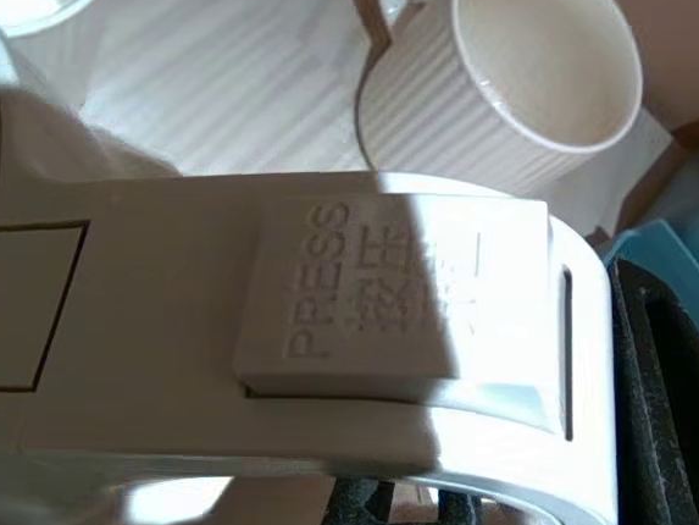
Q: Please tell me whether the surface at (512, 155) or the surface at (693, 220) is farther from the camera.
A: surface at (693, 220)
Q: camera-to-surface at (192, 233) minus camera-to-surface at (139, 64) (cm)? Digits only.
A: -26.3
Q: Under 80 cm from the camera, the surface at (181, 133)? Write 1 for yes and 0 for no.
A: 1
